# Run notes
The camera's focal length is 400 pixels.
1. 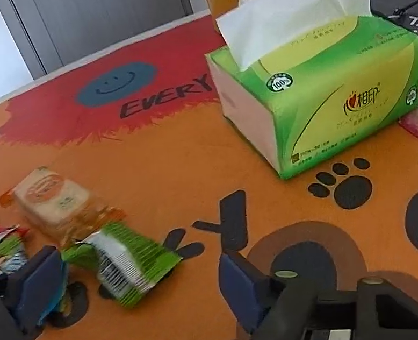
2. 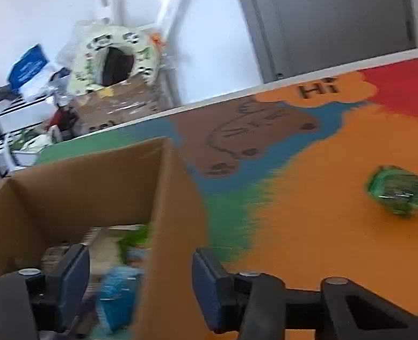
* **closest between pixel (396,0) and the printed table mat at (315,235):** the printed table mat at (315,235)
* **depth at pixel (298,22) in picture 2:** 181 centimetres
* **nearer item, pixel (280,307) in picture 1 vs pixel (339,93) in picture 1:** pixel (280,307) in picture 1
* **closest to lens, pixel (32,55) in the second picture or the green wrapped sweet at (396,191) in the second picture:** the green wrapped sweet at (396,191) in the second picture
